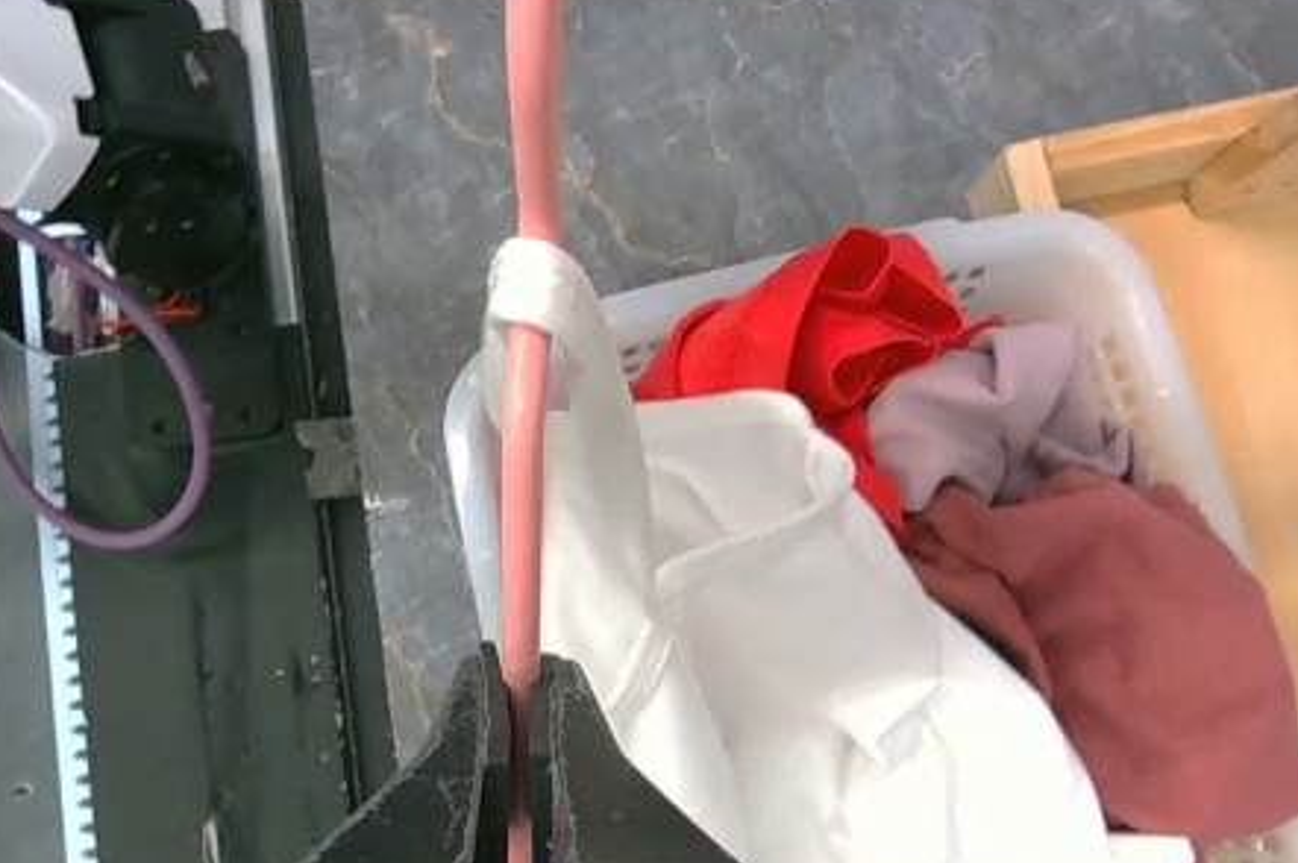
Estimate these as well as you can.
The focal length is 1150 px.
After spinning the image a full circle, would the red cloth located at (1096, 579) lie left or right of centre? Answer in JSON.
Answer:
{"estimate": "right"}
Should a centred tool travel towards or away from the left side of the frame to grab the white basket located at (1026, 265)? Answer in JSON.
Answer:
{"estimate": "away from"}
